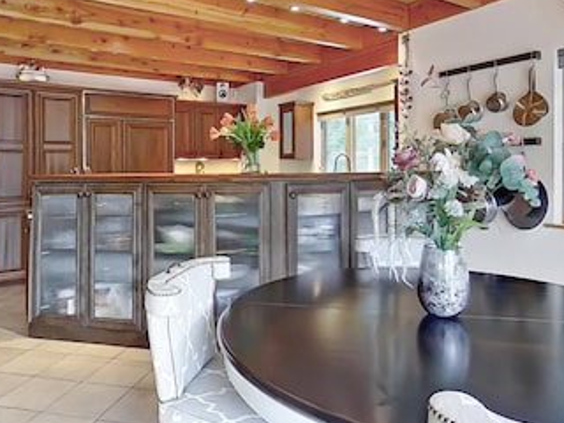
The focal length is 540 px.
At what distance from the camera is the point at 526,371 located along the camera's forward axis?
122 centimetres

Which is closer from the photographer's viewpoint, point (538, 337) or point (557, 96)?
point (538, 337)

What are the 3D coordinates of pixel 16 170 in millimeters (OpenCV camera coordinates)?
(-2894, -454, 5912)

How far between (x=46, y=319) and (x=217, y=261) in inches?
95.0

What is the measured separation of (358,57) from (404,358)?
461 centimetres

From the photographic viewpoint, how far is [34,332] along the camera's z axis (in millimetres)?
4002

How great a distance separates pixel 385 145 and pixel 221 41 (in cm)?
201

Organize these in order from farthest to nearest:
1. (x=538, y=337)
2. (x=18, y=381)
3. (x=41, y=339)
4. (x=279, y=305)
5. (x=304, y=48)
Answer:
(x=304, y=48) → (x=41, y=339) → (x=18, y=381) → (x=279, y=305) → (x=538, y=337)

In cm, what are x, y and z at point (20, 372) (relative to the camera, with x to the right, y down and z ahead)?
(-161, 99, 335)

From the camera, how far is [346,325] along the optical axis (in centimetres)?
162

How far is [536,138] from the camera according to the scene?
140 inches

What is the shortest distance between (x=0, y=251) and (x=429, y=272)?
545 cm

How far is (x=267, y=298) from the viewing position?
196 cm

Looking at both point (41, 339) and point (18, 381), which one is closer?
point (18, 381)

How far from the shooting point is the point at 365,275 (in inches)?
93.9

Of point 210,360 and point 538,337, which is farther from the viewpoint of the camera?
point 210,360

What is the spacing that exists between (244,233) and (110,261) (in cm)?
98

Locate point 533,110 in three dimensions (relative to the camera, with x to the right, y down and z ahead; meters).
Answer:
(1.67, -0.67, 3.55)

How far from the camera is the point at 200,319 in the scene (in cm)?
195

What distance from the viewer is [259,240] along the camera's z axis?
3.67m

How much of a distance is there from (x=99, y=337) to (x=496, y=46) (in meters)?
3.50

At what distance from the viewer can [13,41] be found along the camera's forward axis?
530 centimetres

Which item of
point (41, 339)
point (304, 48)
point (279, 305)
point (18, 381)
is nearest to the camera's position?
point (279, 305)
